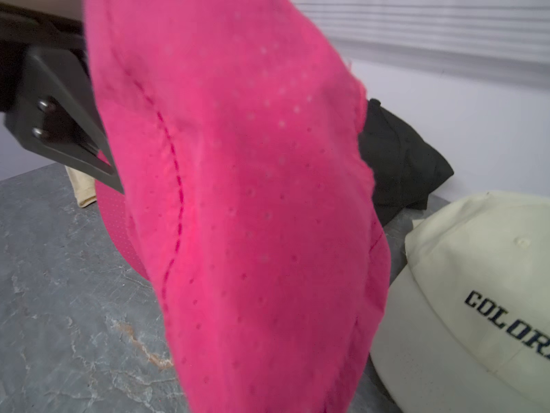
* **the spot at pixel (447, 154) depth estimate:** 38.8 cm.
* **lens-to-spot at pixel (10, 293) distance:** 25.9 cm.
* **depth to the spot at pixel (50, 393):** 19.6 cm.
* **closer to camera (the spot at pixel (506, 19) vs the spot at pixel (454, 363)):** The spot at pixel (454, 363).
* **the spot at pixel (30, 193) camera depth:** 39.5 cm.
